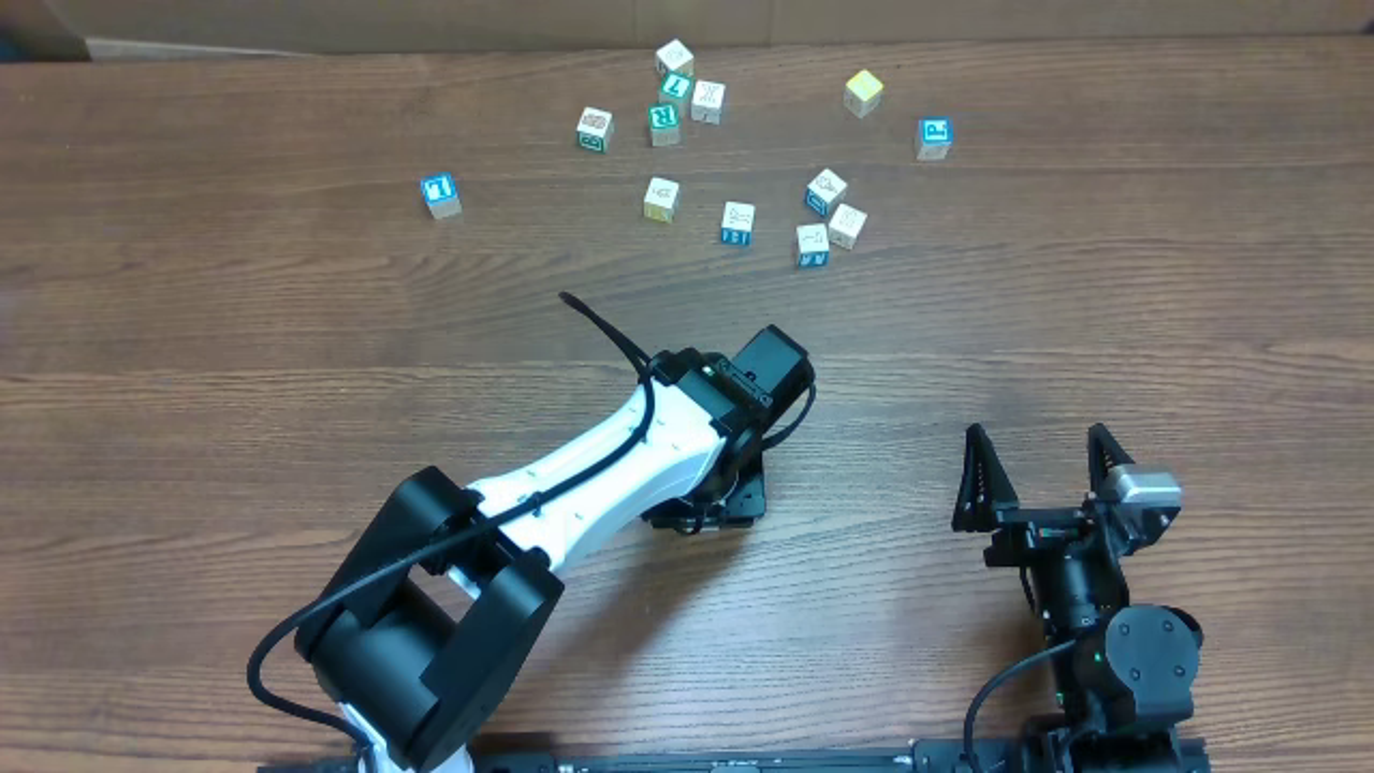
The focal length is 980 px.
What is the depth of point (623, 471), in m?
0.532
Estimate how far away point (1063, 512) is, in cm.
68.9
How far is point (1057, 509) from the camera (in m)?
0.689
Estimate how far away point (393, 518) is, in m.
0.458
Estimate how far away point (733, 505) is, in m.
0.782
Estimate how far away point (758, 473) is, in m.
0.792
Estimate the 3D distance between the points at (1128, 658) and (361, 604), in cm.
44.1
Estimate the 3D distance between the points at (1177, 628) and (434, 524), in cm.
44.6
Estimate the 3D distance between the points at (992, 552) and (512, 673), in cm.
39.2
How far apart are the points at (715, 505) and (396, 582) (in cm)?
34.7
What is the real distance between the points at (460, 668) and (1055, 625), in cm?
43.2
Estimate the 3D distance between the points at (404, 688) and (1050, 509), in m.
0.454
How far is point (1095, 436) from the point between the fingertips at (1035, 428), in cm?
4.9
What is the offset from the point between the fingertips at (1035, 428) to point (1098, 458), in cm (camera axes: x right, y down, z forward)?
5.0, 2.3, 0.5
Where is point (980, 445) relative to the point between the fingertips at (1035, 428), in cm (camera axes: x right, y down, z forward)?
-5.0, 1.2, -2.3
